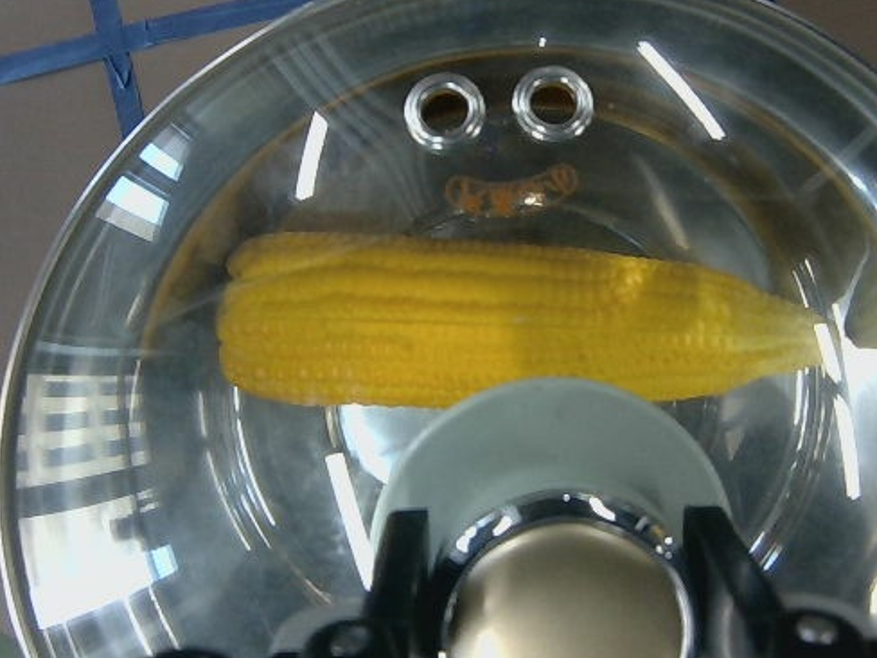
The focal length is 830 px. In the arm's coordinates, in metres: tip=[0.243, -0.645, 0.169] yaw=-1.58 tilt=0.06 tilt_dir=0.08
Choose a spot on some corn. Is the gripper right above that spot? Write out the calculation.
Corn: at (335, 319)
Spot straight below the gripper: (555, 553)
Gap right in the image ≈ -0.055 m
Gap up in the image ≈ 0.037 m
Image right, in the arm's axes = (cos(yaw), sin(yaw)) = (cos(-1.58), sin(-1.58)) = (-0.009, -1.000)
Image up, in the arm's axes = (-sin(yaw), cos(yaw)) = (1.000, -0.009)
Move = gap right × image right + gap up × image up = -0.055 × (-0.009, -1.000) + 0.037 × (1.000, -0.009) = (0.037, 0.055) m
New position = tip + move = (0.243, -0.645) + (0.037, 0.055) = (0.280, -0.590) m
Distance to move = √(0.037² + 0.055²) = 0.066 m
Lined up (within 0.02 m)? 0.066 ≥ 0.02, so no
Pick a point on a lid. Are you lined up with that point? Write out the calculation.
Lid: at (498, 53)
Spot straight below the gripper: (555, 553)
Gap right in the image ≈ -0.010 m
Gap up in the image ≈ 0.103 m
Image right, in the arm's axes = (cos(yaw), sin(yaw)) = (cos(-1.58), sin(-1.58)) = (-0.009, -1.000)
Image up, in the arm's axes = (-sin(yaw), cos(yaw)) = (1.000, -0.009)
Move = gap right × image right + gap up × image up = -0.010 × (-0.009, -1.000) + 0.103 × (1.000, -0.009) = (0.103, 0.009) m
New position = tip + move = (0.243, -0.645) + (0.103, 0.009) = (0.346, -0.636) m
Distance to move = √(0.103² + 0.009²) = 0.103 m
Lined up (within 0.02 m)? 0.103 ≥ 0.02, so no
